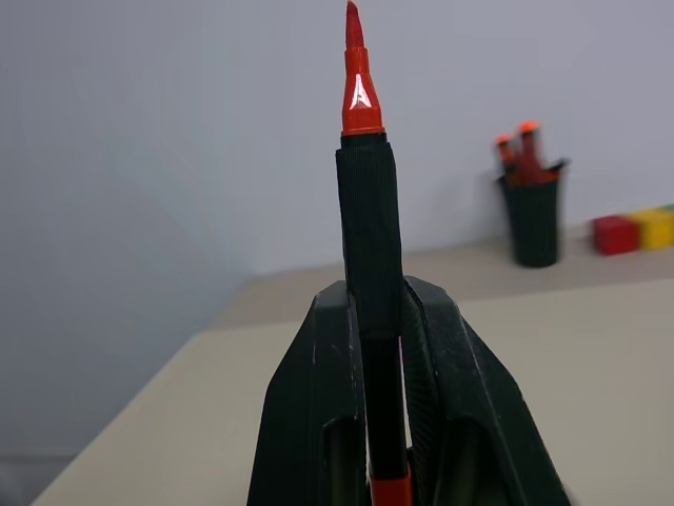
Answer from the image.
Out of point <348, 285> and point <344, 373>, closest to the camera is point <344, 373>.
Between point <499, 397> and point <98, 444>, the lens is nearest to point <499, 397>.
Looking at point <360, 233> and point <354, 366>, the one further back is point <360, 233>.
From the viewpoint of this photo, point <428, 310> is 8 cm away.
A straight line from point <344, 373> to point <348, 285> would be 3 cm long.
